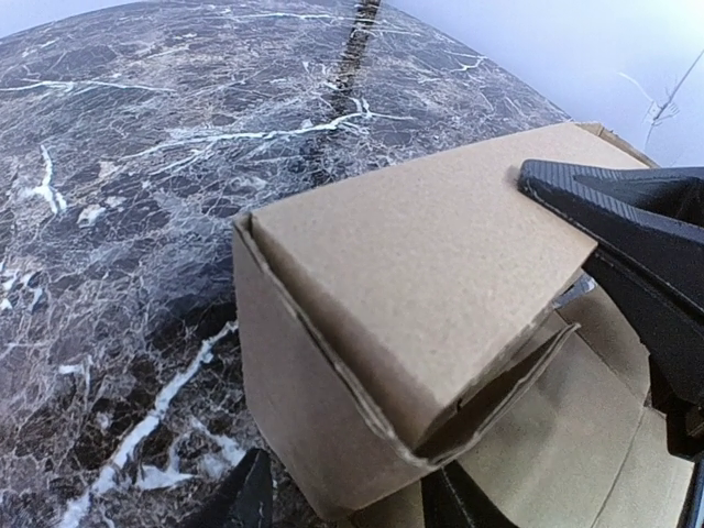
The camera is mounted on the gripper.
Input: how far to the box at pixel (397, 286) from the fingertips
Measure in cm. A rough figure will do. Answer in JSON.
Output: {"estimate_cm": 6}
